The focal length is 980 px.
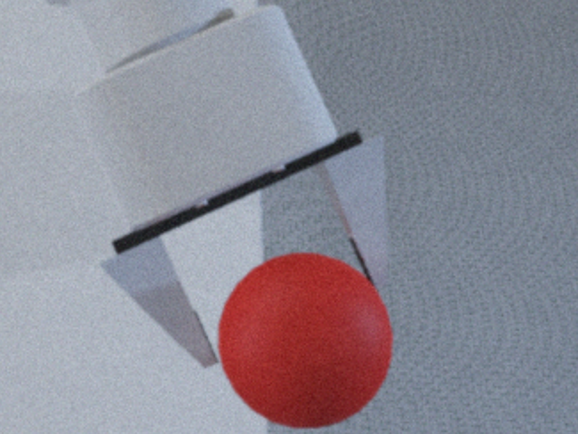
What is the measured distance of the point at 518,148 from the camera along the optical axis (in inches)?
69.17

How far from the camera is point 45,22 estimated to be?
90.4 centimetres

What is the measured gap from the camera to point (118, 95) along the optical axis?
1.222 ft

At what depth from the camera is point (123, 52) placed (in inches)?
14.89

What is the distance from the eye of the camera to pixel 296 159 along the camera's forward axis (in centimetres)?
40.3

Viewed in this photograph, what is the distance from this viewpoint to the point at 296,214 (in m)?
1.61

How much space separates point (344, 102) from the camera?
1732mm

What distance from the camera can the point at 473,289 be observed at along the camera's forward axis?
1606mm
